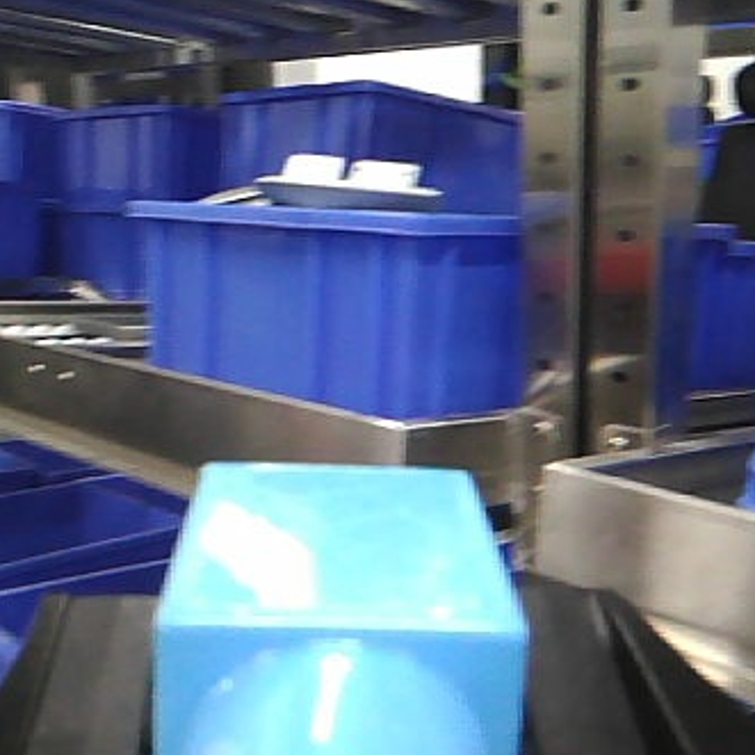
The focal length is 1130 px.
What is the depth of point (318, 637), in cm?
9.2
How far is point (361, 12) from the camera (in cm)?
185.0
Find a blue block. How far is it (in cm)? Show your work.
Position in the image: (343, 635)
Edges: (156, 709), (521, 709)
Size in the image = 521 - 156 = 365 px
Real size ≈ 3.0 cm
Distance = focal length · real size / size in the image = 1130 · 3.0 / 365 = 9.3 cm
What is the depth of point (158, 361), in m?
1.060
